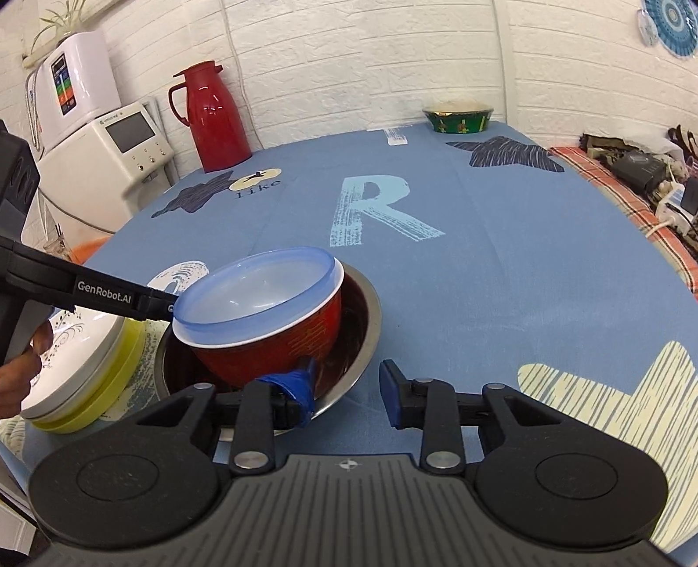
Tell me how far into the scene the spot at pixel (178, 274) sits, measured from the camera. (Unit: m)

0.349 m

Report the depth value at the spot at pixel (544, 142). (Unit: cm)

71.6 cm

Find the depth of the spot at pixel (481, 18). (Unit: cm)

54.7 cm

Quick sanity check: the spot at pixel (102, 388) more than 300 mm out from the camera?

No

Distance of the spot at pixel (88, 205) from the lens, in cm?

70.1 cm

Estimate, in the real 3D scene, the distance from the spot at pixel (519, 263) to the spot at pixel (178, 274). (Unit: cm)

35.8 cm

